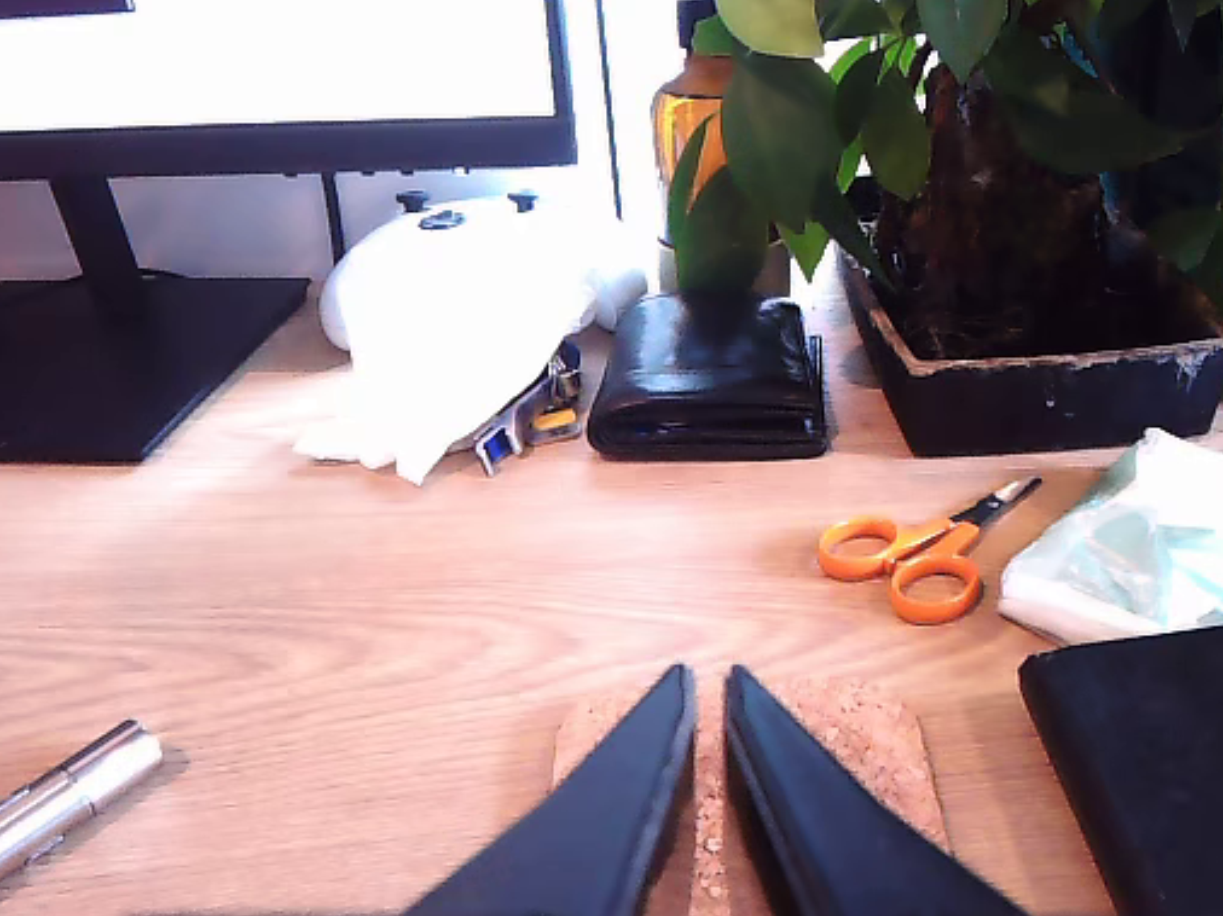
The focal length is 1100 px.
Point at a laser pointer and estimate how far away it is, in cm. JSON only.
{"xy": [22, 827], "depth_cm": 27.5}
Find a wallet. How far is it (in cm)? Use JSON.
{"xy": [711, 378], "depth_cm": 43.3}
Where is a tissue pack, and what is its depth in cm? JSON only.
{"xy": [1158, 542], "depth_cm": 32.7}
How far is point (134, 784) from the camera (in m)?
0.297
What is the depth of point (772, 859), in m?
0.092
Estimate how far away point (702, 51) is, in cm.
45.5
